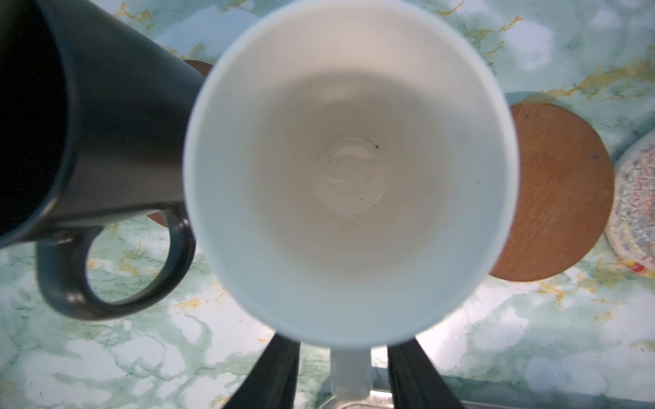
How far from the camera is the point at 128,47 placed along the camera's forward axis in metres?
0.07

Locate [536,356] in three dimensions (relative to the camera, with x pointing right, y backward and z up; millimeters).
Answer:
(147, -170, -115)

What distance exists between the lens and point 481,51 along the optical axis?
153 millimetres

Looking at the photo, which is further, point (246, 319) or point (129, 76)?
point (246, 319)

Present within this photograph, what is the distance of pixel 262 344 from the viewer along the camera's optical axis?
0.18 m

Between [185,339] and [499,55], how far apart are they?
303 millimetres

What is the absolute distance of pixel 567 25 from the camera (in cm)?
14.9

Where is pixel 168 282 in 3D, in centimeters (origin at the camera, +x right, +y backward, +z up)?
(-9.2, -12.4, -4.6)

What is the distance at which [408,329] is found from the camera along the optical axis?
6.2cm

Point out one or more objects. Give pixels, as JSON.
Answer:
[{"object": "white mug", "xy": [347, 169]}]

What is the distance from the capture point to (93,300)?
3.45 inches

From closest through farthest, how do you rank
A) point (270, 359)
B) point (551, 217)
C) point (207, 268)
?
point (270, 359) < point (551, 217) < point (207, 268)

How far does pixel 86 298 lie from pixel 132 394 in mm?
177

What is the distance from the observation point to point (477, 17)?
151 millimetres

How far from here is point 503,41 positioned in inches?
5.96

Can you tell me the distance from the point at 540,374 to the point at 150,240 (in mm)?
309

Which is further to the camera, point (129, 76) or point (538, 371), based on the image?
point (538, 371)

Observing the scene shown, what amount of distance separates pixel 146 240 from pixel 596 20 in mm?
345
